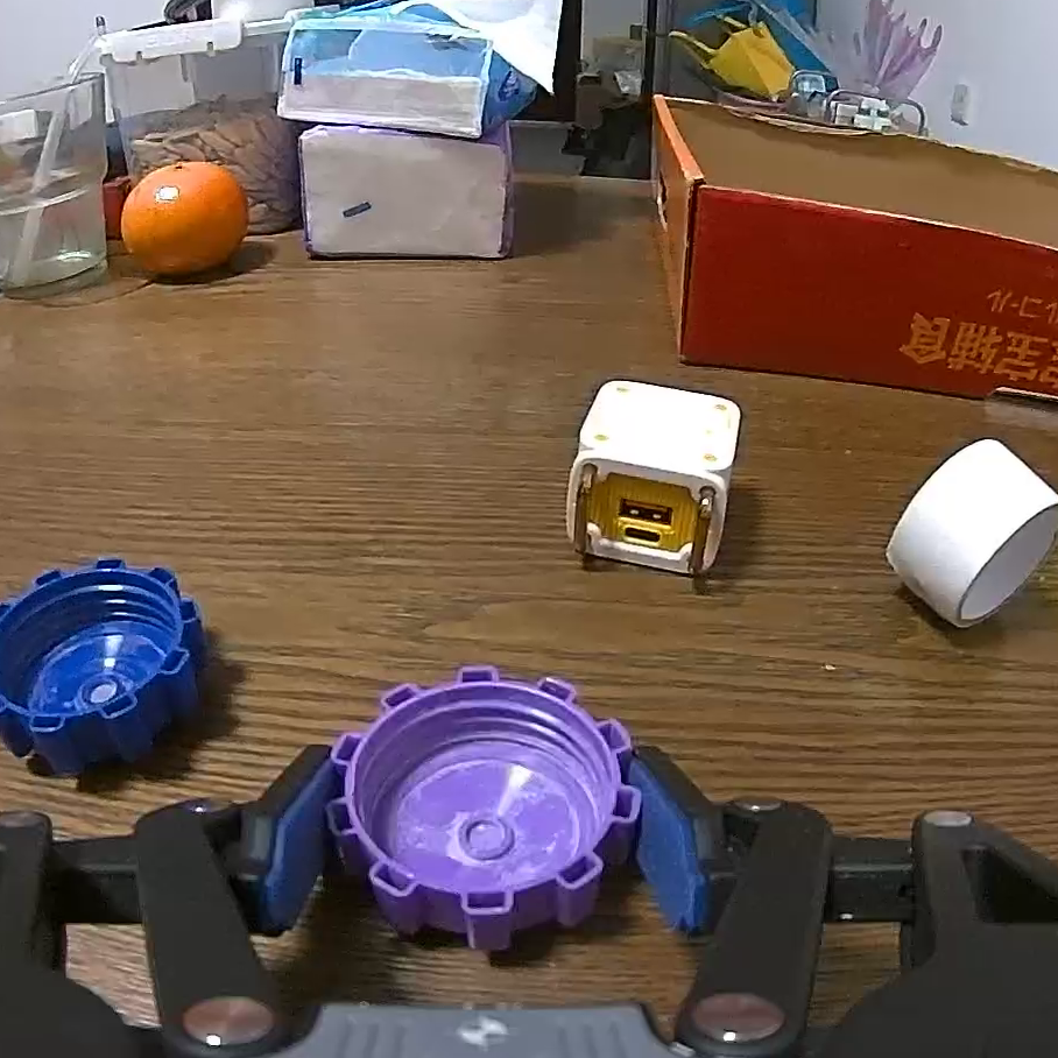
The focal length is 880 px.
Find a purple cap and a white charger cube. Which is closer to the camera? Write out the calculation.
Purple cap: pixel (487, 808), depth ≈ 15.1 cm
White charger cube: pixel (649, 482), depth ≈ 21.4 cm
Compare the depths: 15.1 < 21.4
Closer to the camera: purple cap
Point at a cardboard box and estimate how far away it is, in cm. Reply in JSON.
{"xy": [817, 251], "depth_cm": 28.3}
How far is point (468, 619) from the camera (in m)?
0.21
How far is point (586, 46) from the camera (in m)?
4.02
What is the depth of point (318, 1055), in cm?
5.5
